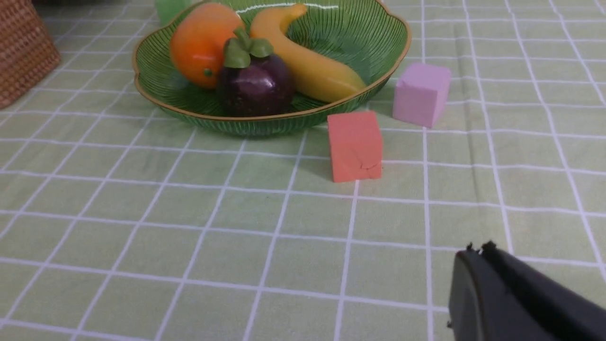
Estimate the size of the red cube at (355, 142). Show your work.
True span ~ 4.9 cm
Endpoints: (352, 112), (359, 179)
Apparent span = sqrt((359 - 352)**2 + (179 - 112)**2) = 67 px
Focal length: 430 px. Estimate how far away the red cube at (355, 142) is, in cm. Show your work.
Distance = focal length * true span / apparent span = 430 * 4.9 / 67 = 31.4 cm
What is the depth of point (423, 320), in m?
0.232
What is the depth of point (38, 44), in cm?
44.8
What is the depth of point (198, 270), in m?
0.267
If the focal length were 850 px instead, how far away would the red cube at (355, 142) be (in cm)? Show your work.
Distance = focal length * true span / apparent span = 850 * 4.9 / 67 = 62.2 cm
